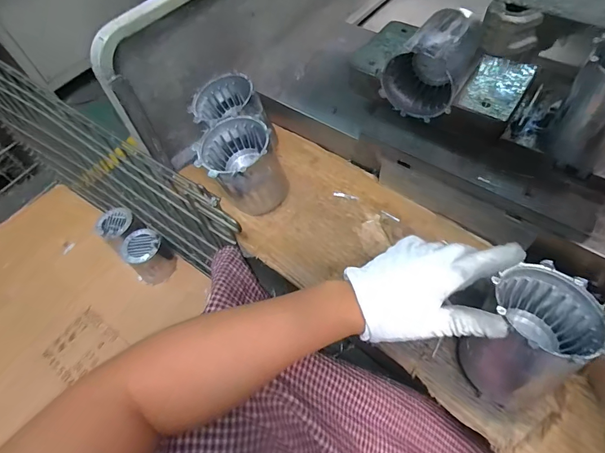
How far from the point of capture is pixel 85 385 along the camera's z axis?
29.8 centimetres

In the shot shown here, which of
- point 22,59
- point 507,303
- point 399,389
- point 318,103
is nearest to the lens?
point 507,303

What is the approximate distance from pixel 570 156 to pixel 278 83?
1.410ft

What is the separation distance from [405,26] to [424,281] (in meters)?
0.400

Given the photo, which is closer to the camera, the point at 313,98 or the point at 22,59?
the point at 313,98

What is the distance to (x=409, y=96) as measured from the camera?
47.9cm

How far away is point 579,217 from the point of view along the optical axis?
0.395 metres

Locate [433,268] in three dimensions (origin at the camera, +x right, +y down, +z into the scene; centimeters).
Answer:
(12.1, 3.7, 34.8)

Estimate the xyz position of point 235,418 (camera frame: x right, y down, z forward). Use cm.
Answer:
(-6.1, 17.4, 36.2)

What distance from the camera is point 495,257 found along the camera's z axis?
0.334 meters

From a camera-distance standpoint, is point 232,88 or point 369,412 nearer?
point 369,412

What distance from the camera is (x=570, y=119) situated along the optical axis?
0.383 meters

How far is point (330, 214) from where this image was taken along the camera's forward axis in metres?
0.536

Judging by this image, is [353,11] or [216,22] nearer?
[216,22]

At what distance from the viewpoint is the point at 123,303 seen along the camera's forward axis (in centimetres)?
103.0

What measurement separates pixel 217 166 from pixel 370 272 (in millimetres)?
259

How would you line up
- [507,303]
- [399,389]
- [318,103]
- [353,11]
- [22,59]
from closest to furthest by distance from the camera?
[507,303]
[399,389]
[318,103]
[353,11]
[22,59]

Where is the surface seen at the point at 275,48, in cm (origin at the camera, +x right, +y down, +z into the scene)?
(-4.9, -32.8, 66.1)

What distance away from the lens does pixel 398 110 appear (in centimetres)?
47.7

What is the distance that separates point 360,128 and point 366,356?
30.31 inches

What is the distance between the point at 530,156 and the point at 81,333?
0.957 meters

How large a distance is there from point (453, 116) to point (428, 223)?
0.483ft

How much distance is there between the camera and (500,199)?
17.17 inches
